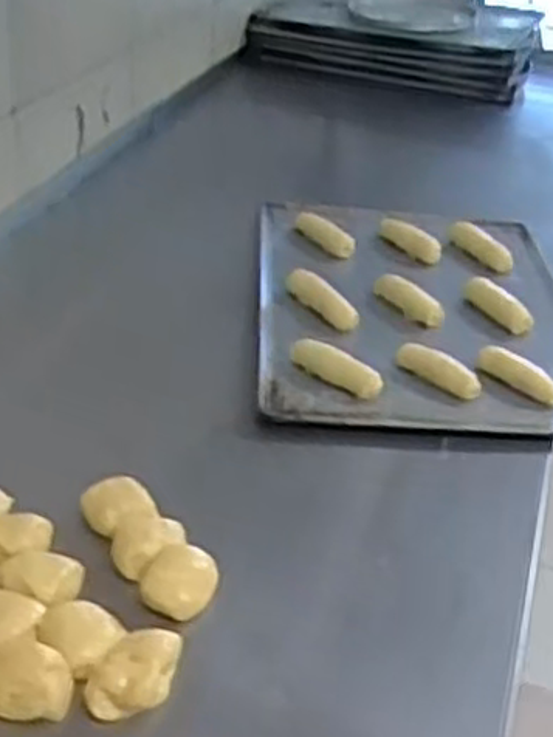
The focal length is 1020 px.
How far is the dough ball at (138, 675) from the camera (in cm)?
62.3
